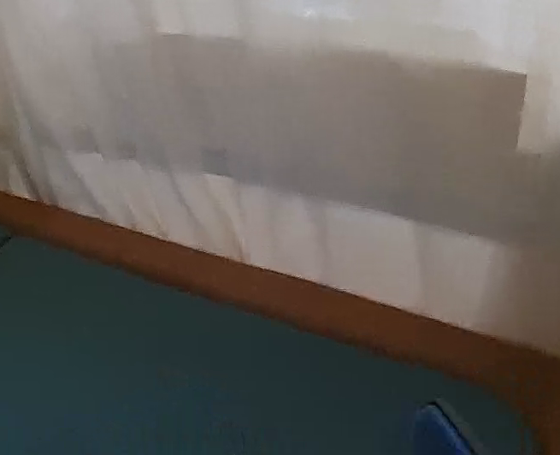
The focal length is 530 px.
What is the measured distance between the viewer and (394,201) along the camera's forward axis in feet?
1.935

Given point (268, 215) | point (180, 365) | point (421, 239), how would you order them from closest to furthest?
point (180, 365), point (421, 239), point (268, 215)

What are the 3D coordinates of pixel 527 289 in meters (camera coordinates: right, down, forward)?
(0.290, 0.066, 0.566)

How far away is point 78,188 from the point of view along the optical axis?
0.828 m

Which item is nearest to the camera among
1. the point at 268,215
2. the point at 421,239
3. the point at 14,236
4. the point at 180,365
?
the point at 180,365

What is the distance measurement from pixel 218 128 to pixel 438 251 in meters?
0.302

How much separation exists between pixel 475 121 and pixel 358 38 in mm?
143

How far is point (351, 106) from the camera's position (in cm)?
55.4

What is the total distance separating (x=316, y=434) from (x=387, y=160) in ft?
0.967

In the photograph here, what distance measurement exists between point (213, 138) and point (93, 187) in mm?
267

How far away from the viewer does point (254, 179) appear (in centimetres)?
66.2

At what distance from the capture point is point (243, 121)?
2.043 feet

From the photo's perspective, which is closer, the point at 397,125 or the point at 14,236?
the point at 397,125

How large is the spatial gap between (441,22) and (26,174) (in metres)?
0.745

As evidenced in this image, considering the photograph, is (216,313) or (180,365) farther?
(216,313)

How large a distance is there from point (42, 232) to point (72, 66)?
0.281 metres

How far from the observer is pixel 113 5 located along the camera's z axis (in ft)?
1.999

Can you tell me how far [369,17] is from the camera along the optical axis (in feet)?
1.620

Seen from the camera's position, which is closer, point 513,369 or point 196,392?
point 196,392

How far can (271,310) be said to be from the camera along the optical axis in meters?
0.643

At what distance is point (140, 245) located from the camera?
2.528 feet

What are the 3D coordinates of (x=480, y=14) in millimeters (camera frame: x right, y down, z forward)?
(194, -200, 445)

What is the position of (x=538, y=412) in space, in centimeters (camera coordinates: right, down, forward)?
(28.9, 19.1, 50.3)
